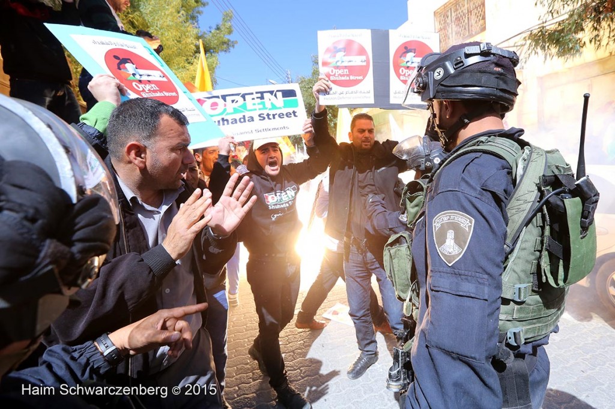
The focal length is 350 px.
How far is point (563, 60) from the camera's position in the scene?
9789 millimetres

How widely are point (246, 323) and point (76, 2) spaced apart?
12.5 feet

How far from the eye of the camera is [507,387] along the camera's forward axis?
55.9 inches

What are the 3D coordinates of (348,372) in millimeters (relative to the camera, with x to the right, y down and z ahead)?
(394, 1613, 3320)

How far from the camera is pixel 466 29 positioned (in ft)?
42.4

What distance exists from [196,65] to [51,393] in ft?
38.9

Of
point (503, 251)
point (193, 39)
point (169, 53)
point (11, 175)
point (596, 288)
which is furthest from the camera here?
point (193, 39)

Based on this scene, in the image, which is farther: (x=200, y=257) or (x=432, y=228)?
(x=200, y=257)

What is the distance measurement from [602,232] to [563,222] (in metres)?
3.61

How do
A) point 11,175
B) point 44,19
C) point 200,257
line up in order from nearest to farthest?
point 11,175 < point 200,257 < point 44,19

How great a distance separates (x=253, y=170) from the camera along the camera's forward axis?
3.48m

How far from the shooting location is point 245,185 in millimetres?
2104

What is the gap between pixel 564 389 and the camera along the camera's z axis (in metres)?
2.92

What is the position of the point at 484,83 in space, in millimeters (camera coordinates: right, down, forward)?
(747, -514, 1464)

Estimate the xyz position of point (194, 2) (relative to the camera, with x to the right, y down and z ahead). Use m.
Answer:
(-4.46, -7.97, 13.67)

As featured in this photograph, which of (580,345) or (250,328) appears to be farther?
(250,328)

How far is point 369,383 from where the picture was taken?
3215mm

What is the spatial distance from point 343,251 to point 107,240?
3321 mm

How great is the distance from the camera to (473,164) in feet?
4.35

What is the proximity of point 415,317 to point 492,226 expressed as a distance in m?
0.77

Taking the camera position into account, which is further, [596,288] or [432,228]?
[596,288]

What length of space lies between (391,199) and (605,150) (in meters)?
3.28

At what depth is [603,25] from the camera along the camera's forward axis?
7.48 metres
